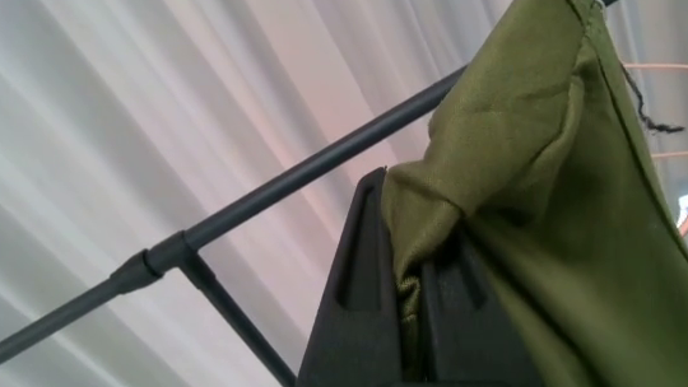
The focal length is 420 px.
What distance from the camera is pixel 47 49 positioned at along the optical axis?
0.918 meters

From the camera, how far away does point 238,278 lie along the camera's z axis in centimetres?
122.0

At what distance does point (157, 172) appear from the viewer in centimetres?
106.2

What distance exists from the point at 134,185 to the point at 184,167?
0.128 metres

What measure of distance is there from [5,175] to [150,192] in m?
0.311

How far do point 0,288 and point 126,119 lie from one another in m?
0.541

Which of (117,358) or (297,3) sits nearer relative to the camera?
(297,3)

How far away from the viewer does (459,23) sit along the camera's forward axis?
1093 mm

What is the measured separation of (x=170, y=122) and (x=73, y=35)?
0.265m

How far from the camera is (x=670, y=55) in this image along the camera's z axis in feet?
4.060

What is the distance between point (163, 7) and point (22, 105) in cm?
38.5

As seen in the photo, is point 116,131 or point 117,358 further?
point 117,358

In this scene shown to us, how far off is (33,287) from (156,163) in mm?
452

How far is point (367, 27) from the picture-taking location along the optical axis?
1.047 metres

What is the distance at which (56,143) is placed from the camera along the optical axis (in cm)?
98.4

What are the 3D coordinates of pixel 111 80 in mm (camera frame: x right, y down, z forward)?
(-535, -260, 966)

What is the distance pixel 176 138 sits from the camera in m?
1.046

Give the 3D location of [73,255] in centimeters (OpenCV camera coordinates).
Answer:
(-69.7, 16.0, 108.3)

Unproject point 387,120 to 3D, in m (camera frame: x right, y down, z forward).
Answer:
(0.052, -0.086, 0.483)

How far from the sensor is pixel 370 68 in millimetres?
1086

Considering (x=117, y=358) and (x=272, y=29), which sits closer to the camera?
(x=272, y=29)
